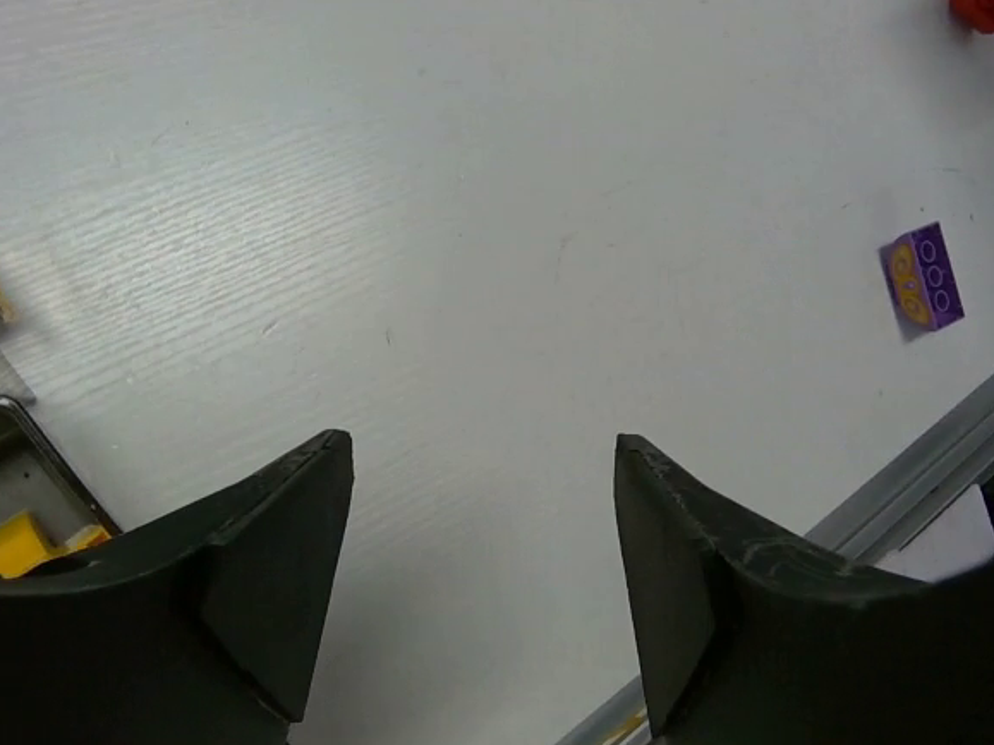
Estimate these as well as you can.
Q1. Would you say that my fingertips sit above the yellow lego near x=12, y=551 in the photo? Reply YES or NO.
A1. YES

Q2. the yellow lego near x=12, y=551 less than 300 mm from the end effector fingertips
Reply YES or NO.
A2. YES

